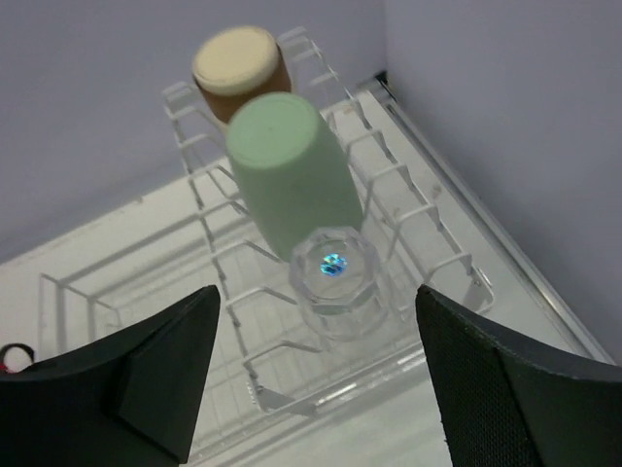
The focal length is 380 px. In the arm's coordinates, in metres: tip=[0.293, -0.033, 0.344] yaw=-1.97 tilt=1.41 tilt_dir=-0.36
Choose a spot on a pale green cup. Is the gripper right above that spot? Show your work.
Pale green cup: pixel (293, 174)
Where the gripper would land: (345, 335)
Error right in the picture ~ -0.016 m
Error up in the picture ~ 0.068 m
Picture right, in the arm's axes = (cos(yaw), sin(yaw)) = (cos(-1.97), sin(-1.97)) = (-0.389, -0.921)
Picture up, in the arm's axes = (-sin(yaw), cos(yaw)) = (0.921, -0.389)
Move = error right * picture right + error up * picture up = -0.016 * (-0.389, -0.921) + 0.068 * (0.921, -0.389) = (0.069, -0.012) m
New position = tip + move = (0.293, -0.033) + (0.069, -0.012) = (0.362, -0.045) m
Distance to move = sqrt(0.069**2 + (-0.012)**2) = 0.070 m
Lined up (within 0.02 m)? 0.070 >= 0.02, so no
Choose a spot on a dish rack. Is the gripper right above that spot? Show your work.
Dish rack: pixel (275, 370)
Where the gripper would land: (345, 335)
Error right in the picture ~ -0.132 m
Error up in the picture ~ 0.038 m, after correcting for the viewing angle (in raw pixels, the point is below the landing spot)
Picture right, in the arm's axes = (cos(yaw), sin(yaw)) = (cos(-1.97), sin(-1.97)) = (-0.389, -0.921)
Picture up, in the arm's axes = (-sin(yaw), cos(yaw)) = (0.921, -0.389)
Move = error right * picture right + error up * picture up = -0.132 * (-0.389, -0.921) + 0.038 * (0.921, -0.389) = (0.086, 0.107) m
New position = tip + move = (0.293, -0.033) + (0.086, 0.107) = (0.379, 0.074) m
Distance to move = sqrt(0.086**2 + 0.107**2) = 0.137 m
Lined up (within 0.02 m)? 0.137 >= 0.02, so no
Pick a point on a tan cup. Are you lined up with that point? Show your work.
Tan cup: pixel (238, 67)
Where the gripper would land: (345, 335)
Error right in the picture ~ -0.062 m
Error up in the picture ~ 0.178 m
Picture right, in the arm's axes = (cos(yaw), sin(yaw)) = (cos(-1.97), sin(-1.97)) = (-0.389, -0.921)
Picture up, in the arm's axes = (-sin(yaw), cos(yaw)) = (0.921, -0.389)
Move = error right * picture right + error up * picture up = -0.062 * (-0.389, -0.921) + 0.178 * (0.921, -0.389) = (0.188, -0.012) m
New position = tip + move = (0.293, -0.033) + (0.188, -0.012) = (0.481, -0.045) m
Distance to move = sqrt(0.188**2 + (-0.012)**2) = 0.188 m
Lined up (within 0.02 m)? 0.188 >= 0.02, so no
